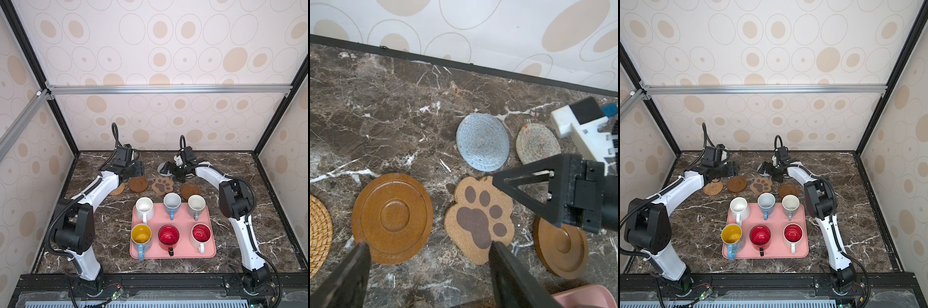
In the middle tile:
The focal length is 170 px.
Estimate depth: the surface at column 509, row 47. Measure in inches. About 15.5 in.
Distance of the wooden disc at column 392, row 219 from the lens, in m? About 0.222 m from the camera.
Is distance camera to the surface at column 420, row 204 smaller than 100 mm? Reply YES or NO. NO
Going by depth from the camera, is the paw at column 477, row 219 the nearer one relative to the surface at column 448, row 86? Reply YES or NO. YES
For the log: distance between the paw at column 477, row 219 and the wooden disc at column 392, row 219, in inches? Estimated: 5.1 in.
